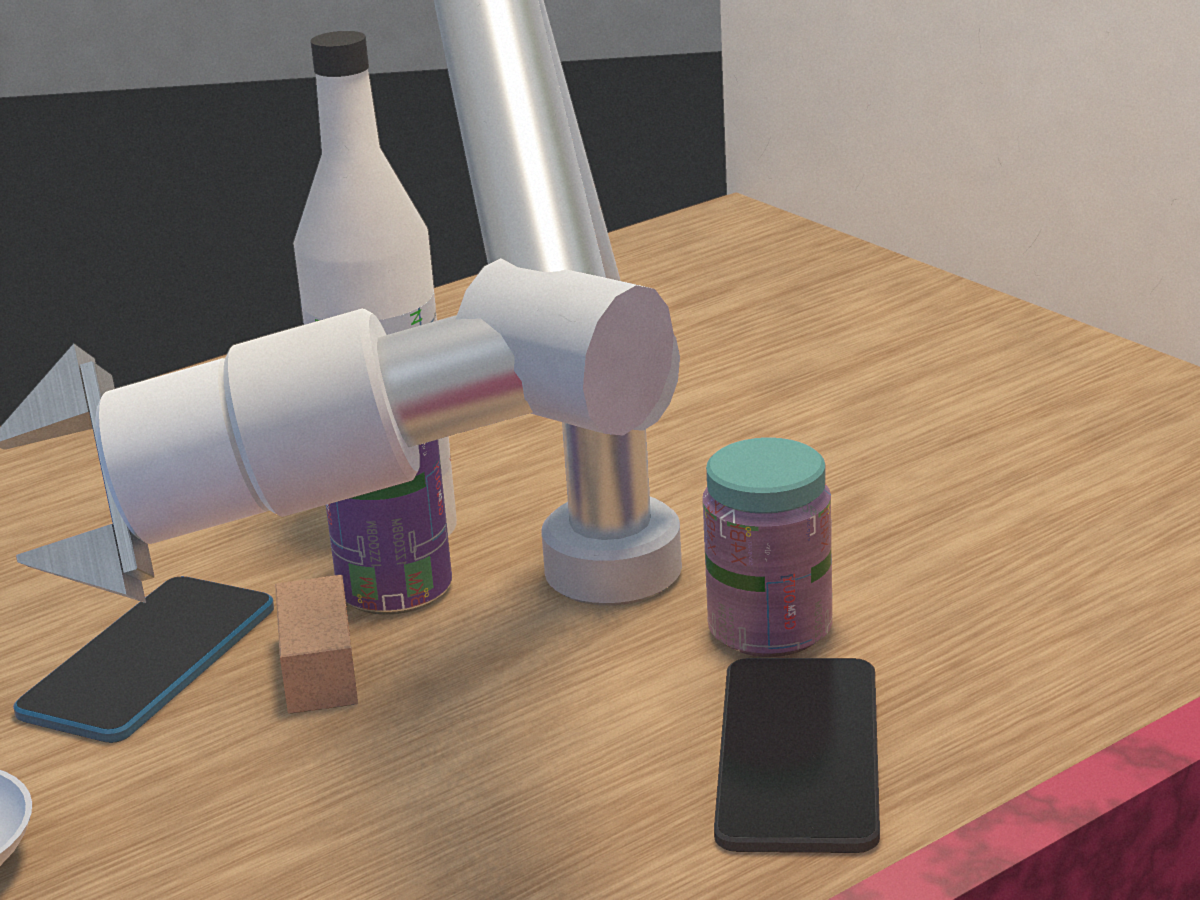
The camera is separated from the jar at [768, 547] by 1.132 meters.
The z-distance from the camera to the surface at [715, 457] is 1.156 meters.
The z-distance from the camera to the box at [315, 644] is 1.138 meters.
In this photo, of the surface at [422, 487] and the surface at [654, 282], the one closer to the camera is the surface at [422, 487].
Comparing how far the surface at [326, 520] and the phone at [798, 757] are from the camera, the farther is the surface at [326, 520].
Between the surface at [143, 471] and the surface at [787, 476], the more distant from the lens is the surface at [787, 476].
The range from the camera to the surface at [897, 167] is 1.646 meters.
